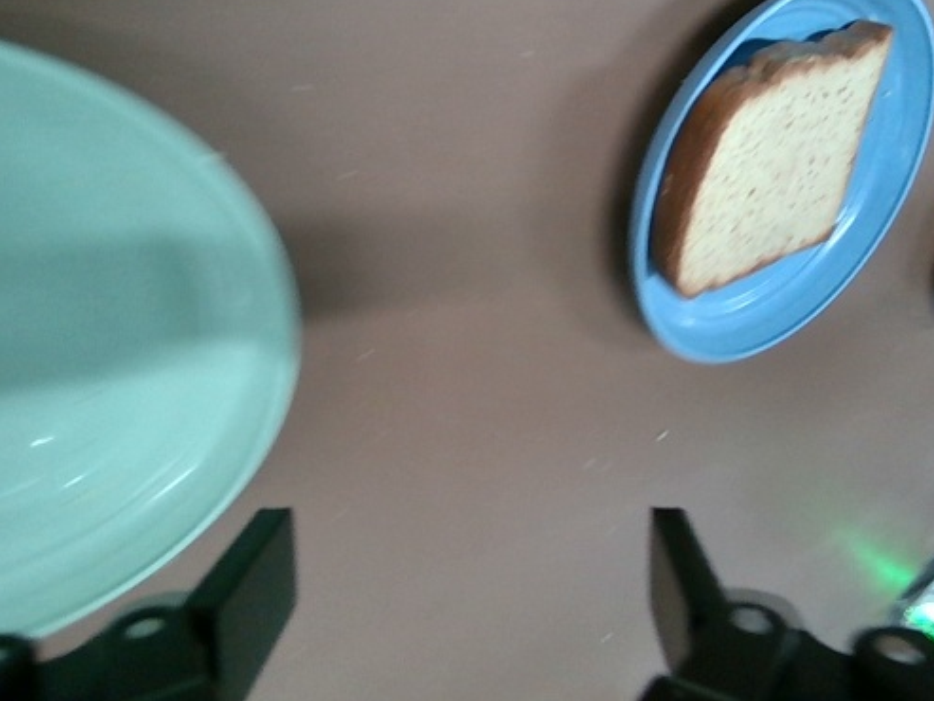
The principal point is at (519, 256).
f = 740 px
- Relative to the point where the closed fingertips meet, find the position of the bread along the camera axes x right, y up, z backward. Give the answer in inches.
= (4.4, 4.0, -5.7)
